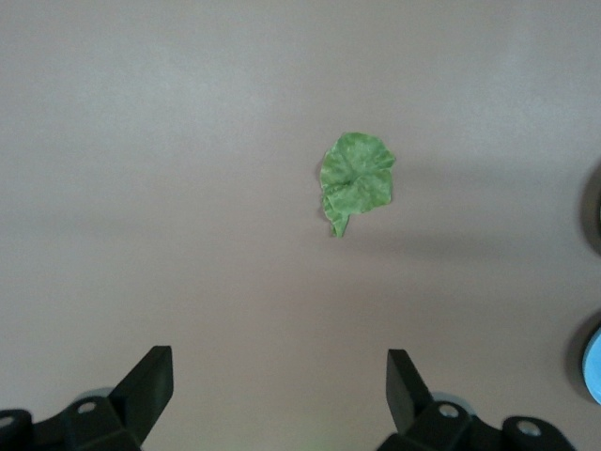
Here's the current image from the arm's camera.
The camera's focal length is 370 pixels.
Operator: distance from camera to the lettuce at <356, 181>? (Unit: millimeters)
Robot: Close to 507mm.
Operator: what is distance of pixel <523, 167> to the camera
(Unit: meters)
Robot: 0.507m from the camera.
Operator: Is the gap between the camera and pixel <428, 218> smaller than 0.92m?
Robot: Yes.
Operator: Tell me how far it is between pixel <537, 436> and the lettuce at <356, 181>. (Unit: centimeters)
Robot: Looks like 43.2cm.
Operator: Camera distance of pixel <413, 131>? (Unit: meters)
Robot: 0.497m or so.
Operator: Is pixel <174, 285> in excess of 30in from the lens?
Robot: No.
